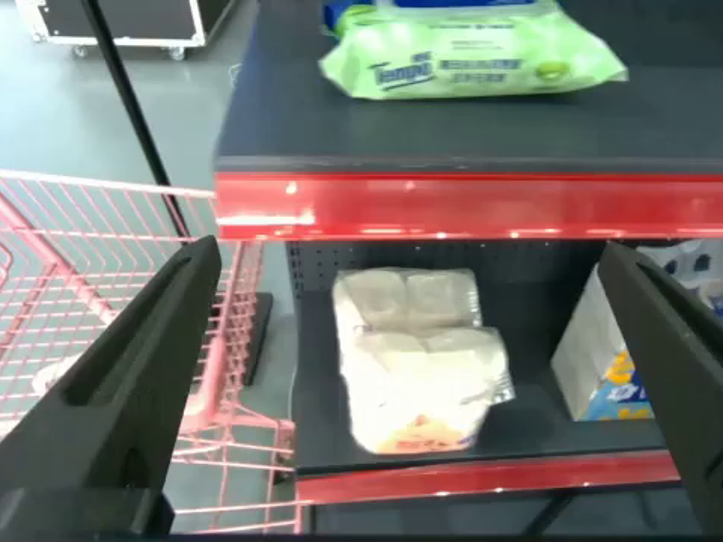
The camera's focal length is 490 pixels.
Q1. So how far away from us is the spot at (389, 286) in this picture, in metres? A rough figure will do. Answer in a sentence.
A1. The distance from the camera to the spot at (389, 286) is 0.57 m.

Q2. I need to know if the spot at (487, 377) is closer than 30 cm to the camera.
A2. no

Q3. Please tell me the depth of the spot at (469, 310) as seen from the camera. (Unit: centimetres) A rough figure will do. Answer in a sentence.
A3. The z-distance from the camera to the spot at (469, 310) is 55 cm.

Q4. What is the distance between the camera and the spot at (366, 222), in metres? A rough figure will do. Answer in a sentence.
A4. The range from the camera to the spot at (366, 222) is 0.29 m.

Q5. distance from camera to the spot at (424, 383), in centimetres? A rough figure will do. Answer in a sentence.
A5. The spot at (424, 383) lies at roughly 50 cm from the camera.

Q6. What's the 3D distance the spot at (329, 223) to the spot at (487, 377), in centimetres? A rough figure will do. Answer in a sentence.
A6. Measured in 3D, the distance from the spot at (329, 223) to the spot at (487, 377) is 29 cm.

